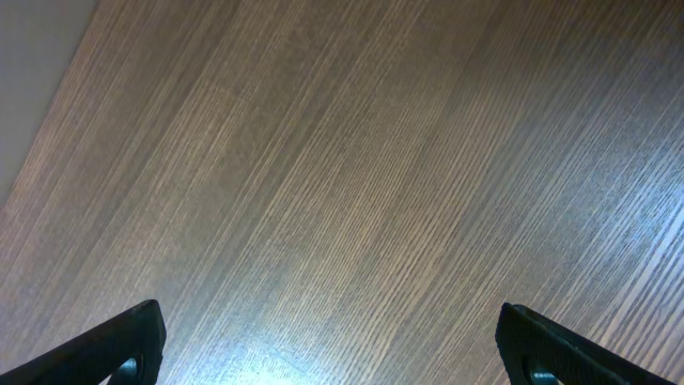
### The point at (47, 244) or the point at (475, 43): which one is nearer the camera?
The point at (475, 43) sits closer.

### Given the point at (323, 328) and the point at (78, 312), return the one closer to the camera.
Should be the point at (323, 328).

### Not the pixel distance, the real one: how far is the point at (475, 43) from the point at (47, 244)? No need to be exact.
43 centimetres or so.

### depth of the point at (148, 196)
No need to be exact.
31 centimetres from the camera.

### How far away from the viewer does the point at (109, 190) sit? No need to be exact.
I'd say 32 centimetres.

